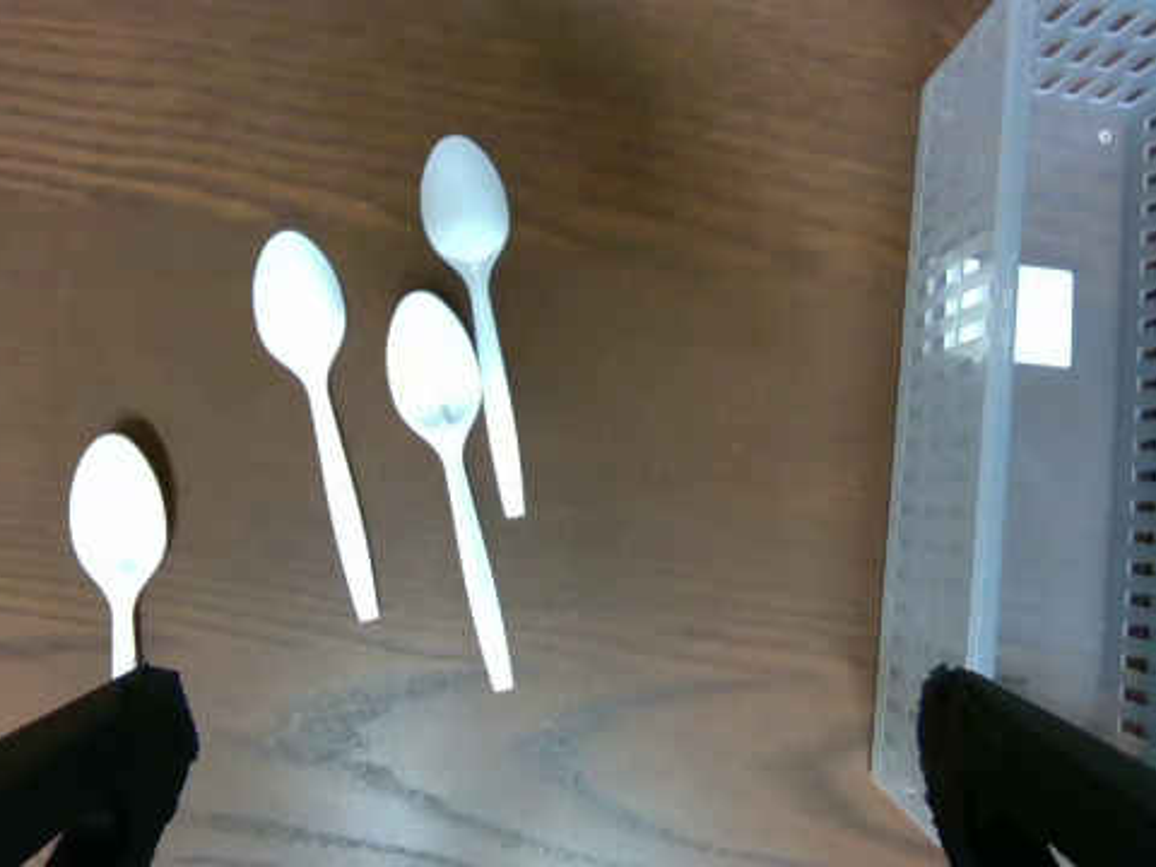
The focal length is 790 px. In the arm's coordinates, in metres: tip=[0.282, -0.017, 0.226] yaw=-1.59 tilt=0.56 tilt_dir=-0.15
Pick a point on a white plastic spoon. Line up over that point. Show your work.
White plastic spoon: at (114, 492)
Spot straight below the gripper: (497, 572)
Error right in the image ~ -0.159 m
Error up in the image ~ 0.032 m
Image right, in the arm's axes = (cos(yaw), sin(yaw)) = (cos(-1.59), sin(-1.59)) = (-0.019, -1.000)
Image up, in the arm's axes = (-sin(yaw), cos(yaw)) = (1.000, -0.019)
Move = error right * image right + error up * image up = -0.159 * (-0.019, -1.000) + 0.032 * (1.000, -0.019) = (0.035, 0.158) m
Target = tip + move = (0.282, -0.017) + (0.035, 0.158) = (0.317, 0.141) m
Distance to move = sqrt(0.035**2 + 0.158**2) = 0.162 m
Lined up before the move (within 0.02 m)? 0.162 >= 0.02, so no
